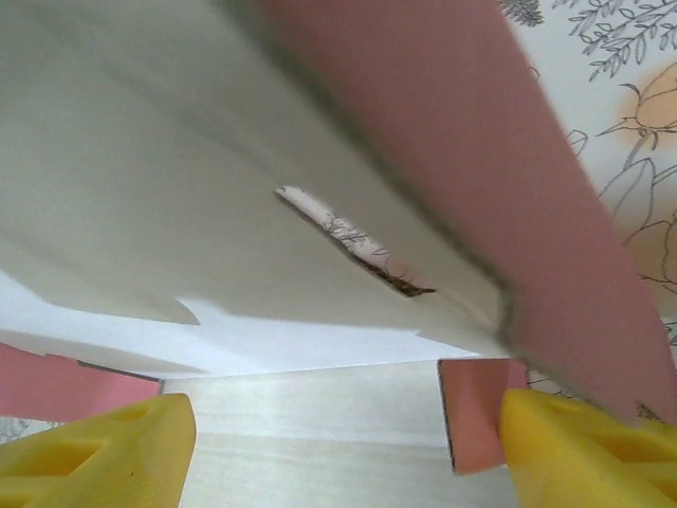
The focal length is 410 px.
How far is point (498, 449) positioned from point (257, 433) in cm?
10.6

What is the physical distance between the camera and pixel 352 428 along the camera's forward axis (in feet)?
0.459

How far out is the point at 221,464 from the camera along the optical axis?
7.13 inches

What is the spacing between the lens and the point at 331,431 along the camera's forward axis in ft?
0.478

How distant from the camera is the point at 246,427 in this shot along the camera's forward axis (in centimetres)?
17.6

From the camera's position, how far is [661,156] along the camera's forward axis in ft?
0.333

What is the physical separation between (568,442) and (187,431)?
76mm

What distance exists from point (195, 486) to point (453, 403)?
0.149 metres

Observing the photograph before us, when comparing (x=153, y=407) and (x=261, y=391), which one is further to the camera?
(x=261, y=391)

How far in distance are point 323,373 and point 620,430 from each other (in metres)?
0.101

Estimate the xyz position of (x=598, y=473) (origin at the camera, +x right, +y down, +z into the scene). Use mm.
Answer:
(38, 32, 60)

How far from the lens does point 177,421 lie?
8.5 centimetres

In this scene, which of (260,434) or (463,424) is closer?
(463,424)

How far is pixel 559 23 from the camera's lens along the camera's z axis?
12.8cm

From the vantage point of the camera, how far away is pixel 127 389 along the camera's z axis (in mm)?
221

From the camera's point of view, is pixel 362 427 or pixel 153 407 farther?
pixel 362 427

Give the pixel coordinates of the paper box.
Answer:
[158,158]

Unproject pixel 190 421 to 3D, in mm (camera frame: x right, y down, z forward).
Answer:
(-34, 38, 93)
